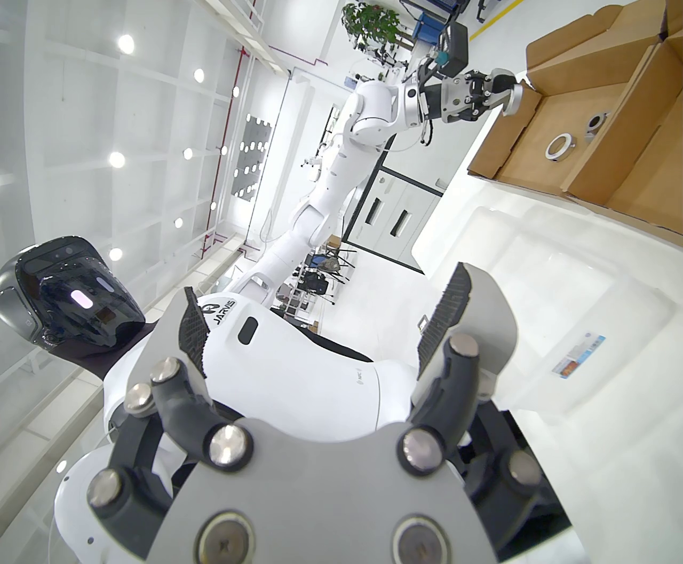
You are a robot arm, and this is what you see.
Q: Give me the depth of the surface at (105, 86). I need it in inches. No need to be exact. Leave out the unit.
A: 119
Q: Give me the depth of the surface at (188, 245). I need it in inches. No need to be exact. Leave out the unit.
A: 237
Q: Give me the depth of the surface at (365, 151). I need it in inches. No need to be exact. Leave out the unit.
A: 20
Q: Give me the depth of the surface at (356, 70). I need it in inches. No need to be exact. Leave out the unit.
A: 213
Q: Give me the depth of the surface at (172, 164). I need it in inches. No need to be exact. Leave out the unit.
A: 185
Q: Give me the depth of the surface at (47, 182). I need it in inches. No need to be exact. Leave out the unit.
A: 111
